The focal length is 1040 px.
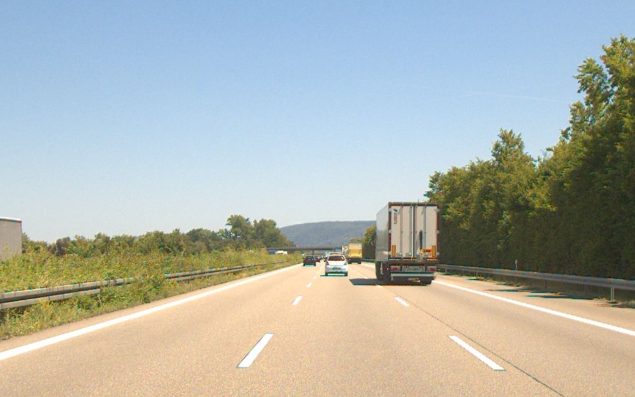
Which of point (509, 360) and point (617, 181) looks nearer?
point (509, 360)

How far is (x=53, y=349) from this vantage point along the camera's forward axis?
1661 centimetres

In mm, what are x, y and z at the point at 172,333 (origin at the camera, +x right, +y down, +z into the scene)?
(-2730, 2429, 19557)

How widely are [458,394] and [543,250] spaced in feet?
165

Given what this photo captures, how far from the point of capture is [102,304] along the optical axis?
2813cm

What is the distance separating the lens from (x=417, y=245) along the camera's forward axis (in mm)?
51810

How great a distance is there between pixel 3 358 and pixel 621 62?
3588 cm

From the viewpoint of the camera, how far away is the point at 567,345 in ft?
57.5

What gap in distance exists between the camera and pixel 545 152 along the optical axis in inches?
2631

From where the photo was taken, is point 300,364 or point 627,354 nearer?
point 300,364

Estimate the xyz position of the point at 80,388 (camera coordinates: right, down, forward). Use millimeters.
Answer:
(-2684, 2060, 11835)

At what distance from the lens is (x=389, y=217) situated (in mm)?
51635

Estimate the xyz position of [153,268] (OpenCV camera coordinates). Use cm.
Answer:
(-570, 234, 3630)

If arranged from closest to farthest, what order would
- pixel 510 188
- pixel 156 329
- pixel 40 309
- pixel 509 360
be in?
pixel 509 360 → pixel 156 329 → pixel 40 309 → pixel 510 188

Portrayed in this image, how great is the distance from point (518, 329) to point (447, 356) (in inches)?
240

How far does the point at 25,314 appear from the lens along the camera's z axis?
2156cm

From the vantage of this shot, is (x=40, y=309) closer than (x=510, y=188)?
Yes

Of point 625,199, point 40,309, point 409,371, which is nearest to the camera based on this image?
point 409,371

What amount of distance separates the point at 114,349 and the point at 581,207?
37411mm

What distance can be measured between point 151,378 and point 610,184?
3469 cm

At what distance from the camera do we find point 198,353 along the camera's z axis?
15.7 metres

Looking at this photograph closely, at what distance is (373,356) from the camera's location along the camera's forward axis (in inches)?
615

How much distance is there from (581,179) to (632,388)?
37862 millimetres
